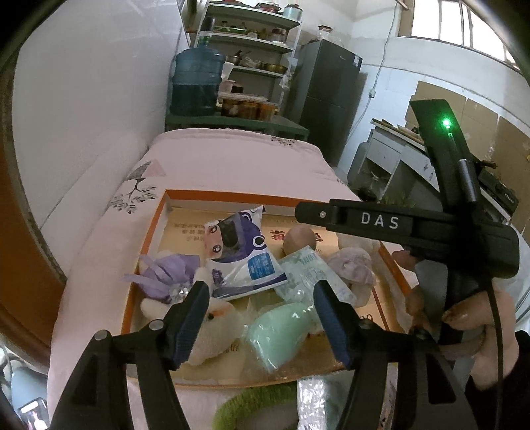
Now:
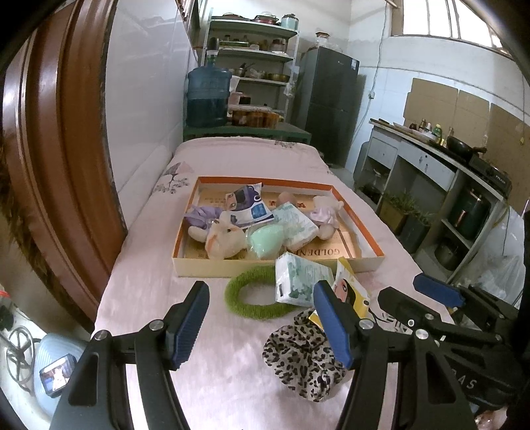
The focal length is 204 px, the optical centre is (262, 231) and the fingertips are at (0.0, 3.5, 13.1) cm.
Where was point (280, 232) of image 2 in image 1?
[300, 319]
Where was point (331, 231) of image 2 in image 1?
[368, 295]
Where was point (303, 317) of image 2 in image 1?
out of view
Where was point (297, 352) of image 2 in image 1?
out of view
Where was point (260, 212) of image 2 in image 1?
[264, 268]
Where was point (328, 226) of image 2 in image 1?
[365, 288]
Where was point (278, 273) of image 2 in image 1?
[305, 412]
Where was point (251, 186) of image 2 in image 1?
[247, 214]
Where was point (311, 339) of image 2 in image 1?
out of view
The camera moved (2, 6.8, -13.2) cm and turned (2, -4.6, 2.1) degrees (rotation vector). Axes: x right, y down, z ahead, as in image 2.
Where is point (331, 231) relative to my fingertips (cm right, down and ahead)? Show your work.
Same point in image 1: (368, 295)
Lens distortion: too large to triangulate
Depth by eye ~ 30.3 cm
Right of the camera ~ 10.6 cm
Down from the camera ~ 0.0 cm
From the fingertips = (right, down, depth) - fingertips = (10.6, 0.0, 30.3) - (0.0, 3.5, 13.1) = (10.6, -3.5, 17.2) cm
Is that point where the fingertips would close? no
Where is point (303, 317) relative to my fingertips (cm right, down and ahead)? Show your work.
Same point in image 1: out of view, so can't triangulate
Depth by eye ~ 19.8 cm
Right of the camera ~ 4.3 cm
Down from the camera ~ 9.0 cm
From the fingertips = (right, down, depth) - fingertips = (4.3, 9.0, 19.8) - (0.0, 3.5, 13.1) = (4.3, 5.5, 6.7) cm
Is that point where the fingertips would close? no
